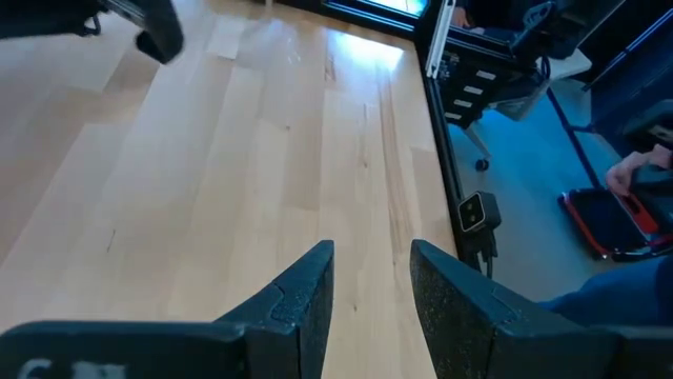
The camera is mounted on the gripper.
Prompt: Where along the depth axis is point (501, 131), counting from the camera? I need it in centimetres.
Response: 220.6 centimetres.

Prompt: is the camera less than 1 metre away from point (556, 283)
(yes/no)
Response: No.

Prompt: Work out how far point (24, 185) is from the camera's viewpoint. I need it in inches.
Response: 13.3 inches.

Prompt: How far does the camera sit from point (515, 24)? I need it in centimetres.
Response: 123.0 centimetres.

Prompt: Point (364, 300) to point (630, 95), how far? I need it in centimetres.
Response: 296.9 centimetres.

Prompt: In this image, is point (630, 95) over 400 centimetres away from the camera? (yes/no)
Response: No.

